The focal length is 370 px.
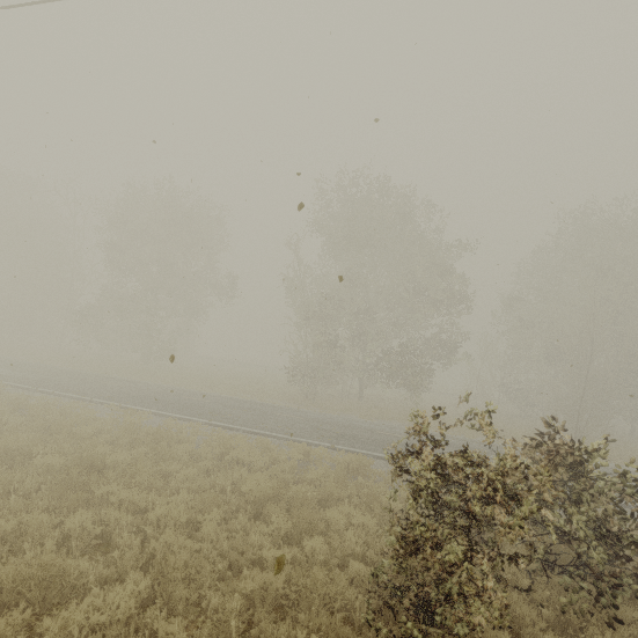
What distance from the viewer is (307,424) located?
53.6ft

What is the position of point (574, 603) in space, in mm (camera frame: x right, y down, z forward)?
(3776, 4228, 5384)

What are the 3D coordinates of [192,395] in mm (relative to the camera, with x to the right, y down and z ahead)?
(-6860, 4204, 19713)

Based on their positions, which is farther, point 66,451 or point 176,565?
point 66,451

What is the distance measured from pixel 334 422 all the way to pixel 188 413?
680cm

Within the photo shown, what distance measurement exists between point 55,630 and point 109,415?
11.7 m

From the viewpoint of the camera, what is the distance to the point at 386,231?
24.3 m

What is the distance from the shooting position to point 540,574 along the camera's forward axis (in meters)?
6.62

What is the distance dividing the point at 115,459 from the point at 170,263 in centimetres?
2542

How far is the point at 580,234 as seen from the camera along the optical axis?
28.4 metres

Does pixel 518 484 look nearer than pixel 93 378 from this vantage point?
Yes

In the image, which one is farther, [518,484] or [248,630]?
[248,630]

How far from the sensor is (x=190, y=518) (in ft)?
21.5

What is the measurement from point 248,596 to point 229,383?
864 inches

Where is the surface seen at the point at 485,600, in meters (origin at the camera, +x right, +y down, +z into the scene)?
(1.83, 3.11, 3.98)

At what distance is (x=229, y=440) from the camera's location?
10.8 meters

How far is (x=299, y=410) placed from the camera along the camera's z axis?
2013 centimetres

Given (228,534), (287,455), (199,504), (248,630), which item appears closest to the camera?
(248,630)

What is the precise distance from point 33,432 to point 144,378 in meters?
15.5

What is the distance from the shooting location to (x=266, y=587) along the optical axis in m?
5.15

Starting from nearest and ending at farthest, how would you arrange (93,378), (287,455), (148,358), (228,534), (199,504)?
(228,534) → (199,504) → (287,455) → (93,378) → (148,358)

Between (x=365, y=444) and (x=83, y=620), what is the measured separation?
11563 millimetres
